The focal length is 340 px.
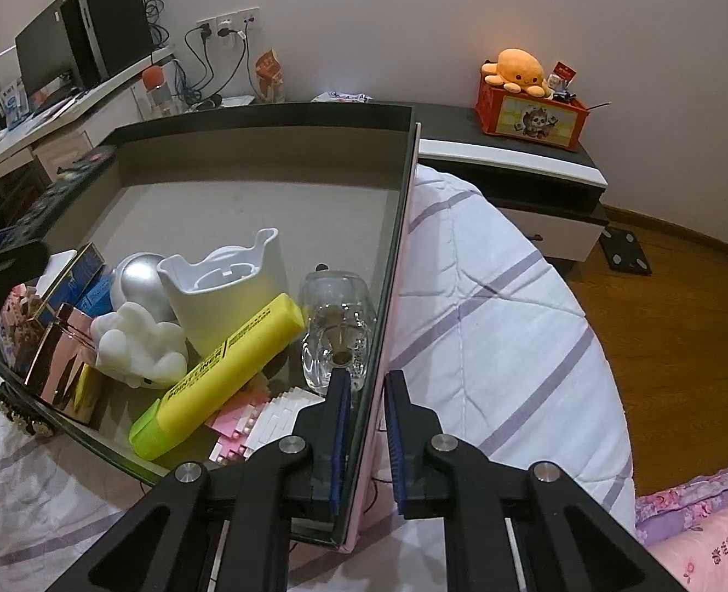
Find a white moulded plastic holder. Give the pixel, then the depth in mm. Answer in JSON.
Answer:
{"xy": [228, 288], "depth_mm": 120}

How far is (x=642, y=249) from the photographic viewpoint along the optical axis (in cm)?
115.1

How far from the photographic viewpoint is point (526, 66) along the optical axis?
696mm

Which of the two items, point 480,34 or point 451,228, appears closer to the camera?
point 451,228

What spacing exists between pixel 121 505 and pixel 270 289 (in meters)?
0.138

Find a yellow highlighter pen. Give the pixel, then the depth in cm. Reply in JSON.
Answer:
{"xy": [217, 370], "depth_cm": 11.2}

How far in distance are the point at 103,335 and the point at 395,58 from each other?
1.153 meters

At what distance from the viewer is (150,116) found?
2.789 feet

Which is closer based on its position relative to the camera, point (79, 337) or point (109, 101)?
point (79, 337)

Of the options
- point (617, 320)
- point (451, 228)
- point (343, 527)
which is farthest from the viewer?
point (617, 320)

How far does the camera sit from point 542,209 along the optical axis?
86.8 cm

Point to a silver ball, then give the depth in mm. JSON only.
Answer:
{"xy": [138, 285], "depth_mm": 133}

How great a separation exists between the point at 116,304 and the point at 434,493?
0.153 metres

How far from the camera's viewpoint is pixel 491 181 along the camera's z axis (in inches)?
34.30

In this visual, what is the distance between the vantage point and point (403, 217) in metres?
0.134

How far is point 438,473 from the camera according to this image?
6.9 cm

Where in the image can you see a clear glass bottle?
(335, 331)

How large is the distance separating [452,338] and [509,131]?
96.1 cm

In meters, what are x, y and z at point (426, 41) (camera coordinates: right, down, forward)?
(0.200, -0.817, 0.846)

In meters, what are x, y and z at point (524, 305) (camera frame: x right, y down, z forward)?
(0.088, 0.005, 0.172)

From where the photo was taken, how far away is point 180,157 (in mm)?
243
